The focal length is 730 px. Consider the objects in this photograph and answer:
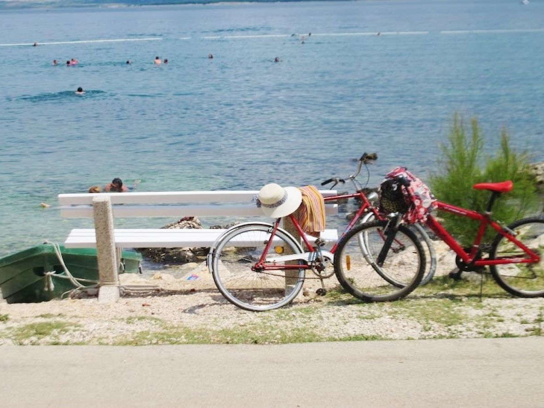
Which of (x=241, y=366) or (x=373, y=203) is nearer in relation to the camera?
(x=241, y=366)

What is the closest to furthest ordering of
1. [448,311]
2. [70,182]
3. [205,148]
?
[448,311] < [70,182] < [205,148]

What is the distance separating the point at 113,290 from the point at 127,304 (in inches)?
10.6

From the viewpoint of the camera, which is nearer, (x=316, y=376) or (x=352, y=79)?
(x=316, y=376)

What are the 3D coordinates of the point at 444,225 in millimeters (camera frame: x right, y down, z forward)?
(1819, 222, 7700)

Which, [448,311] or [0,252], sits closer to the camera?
[448,311]

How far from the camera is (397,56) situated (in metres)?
61.2

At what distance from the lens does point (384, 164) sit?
73.2ft

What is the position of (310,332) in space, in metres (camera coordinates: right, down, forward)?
(0.28, 0.94, 5.34)

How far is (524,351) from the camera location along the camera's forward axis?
482 centimetres

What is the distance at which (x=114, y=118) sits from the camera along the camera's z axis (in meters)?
34.9

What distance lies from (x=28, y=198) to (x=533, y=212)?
13140mm

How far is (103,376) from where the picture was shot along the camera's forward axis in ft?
15.4

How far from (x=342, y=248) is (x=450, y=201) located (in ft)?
9.09

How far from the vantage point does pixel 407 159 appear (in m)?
22.8

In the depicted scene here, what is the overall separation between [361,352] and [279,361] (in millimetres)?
565

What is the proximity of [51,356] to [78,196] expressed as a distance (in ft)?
7.79

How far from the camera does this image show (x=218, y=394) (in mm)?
4397

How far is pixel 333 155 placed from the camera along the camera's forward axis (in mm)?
24160

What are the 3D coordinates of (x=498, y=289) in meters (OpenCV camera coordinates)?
(1.94, 0.73, 6.26)

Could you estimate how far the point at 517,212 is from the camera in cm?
854

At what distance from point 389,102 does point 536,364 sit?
33743 mm

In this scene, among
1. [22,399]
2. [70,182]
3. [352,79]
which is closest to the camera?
[22,399]
